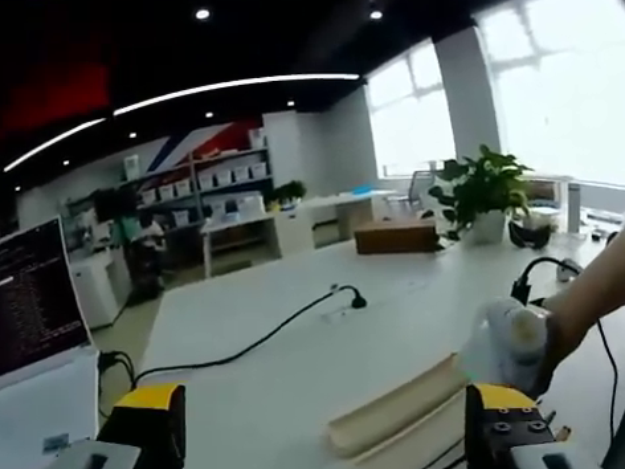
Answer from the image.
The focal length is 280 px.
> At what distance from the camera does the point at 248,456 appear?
0.27 m
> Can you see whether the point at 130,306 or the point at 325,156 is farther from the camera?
the point at 325,156
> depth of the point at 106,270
3.12 m
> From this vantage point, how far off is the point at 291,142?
6.09 m
